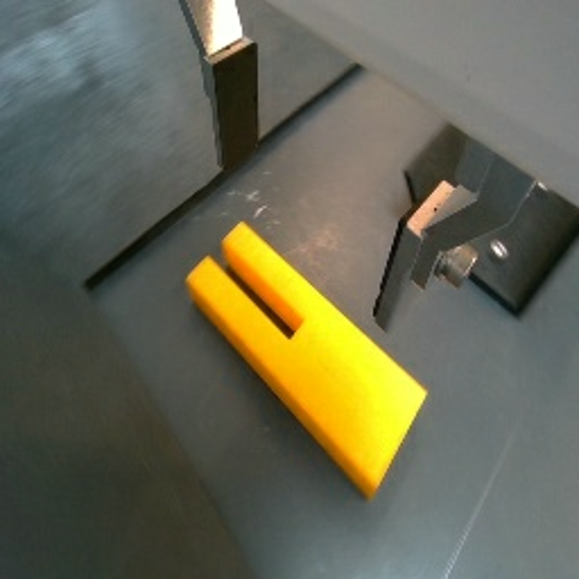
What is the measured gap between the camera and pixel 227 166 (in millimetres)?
152

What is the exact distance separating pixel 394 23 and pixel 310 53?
0.31 meters

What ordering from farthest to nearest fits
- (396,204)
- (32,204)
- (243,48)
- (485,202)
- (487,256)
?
(396,204) → (487,256) → (32,204) → (243,48) → (485,202)

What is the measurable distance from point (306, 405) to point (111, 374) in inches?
4.44

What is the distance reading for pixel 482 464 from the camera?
0.20 meters

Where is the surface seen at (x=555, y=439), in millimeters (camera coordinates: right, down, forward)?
(161, 66, 207)

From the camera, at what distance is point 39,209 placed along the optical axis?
0.764 feet

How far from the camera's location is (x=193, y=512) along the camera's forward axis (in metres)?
0.17

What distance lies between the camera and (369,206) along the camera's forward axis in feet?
0.95

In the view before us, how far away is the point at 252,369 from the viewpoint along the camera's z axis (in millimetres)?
228

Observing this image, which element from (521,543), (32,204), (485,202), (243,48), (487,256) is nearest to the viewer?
(485,202)

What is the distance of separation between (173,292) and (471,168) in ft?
0.69

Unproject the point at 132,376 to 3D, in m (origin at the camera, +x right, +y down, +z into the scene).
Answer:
(-0.091, 0.039, 0.214)

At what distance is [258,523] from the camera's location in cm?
18.9

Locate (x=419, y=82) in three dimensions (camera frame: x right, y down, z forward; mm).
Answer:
(26, -29, 66)

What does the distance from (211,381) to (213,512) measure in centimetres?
6.1

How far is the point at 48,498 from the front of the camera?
0.14 meters

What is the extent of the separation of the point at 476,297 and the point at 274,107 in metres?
0.20

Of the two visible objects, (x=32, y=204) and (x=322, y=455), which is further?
(x=32, y=204)

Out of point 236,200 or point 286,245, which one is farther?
point 236,200

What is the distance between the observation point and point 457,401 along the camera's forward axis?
218 mm

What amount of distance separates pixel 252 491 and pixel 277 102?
24.6 cm

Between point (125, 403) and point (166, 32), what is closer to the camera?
point (125, 403)
